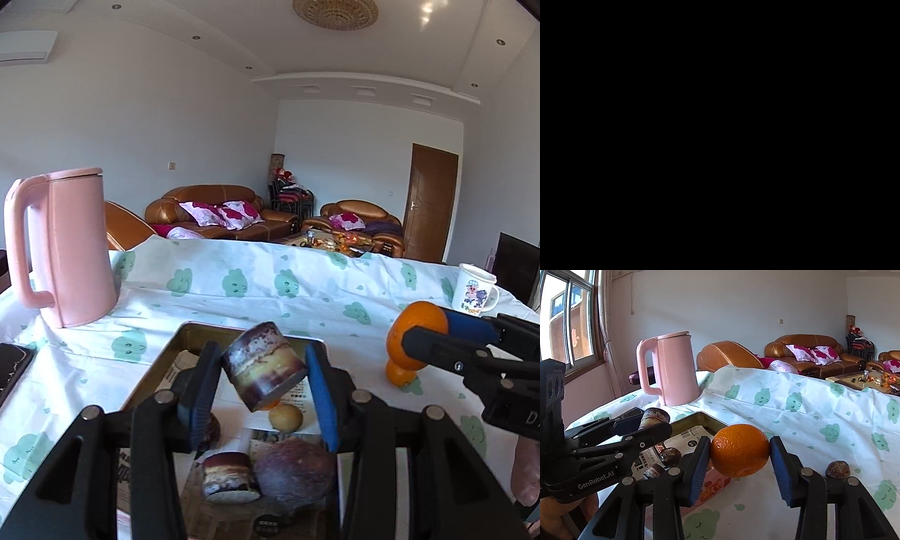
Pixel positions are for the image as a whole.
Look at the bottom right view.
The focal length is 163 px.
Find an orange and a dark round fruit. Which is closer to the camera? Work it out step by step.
Orange: pixel (740, 450), depth ≈ 10.4 cm
Dark round fruit: pixel (837, 469), depth ≈ 18.6 cm
Comparison: 10.4 < 18.6
Closer: orange
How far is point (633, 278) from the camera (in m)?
1.52
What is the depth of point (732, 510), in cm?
16.9
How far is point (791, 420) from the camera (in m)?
0.35
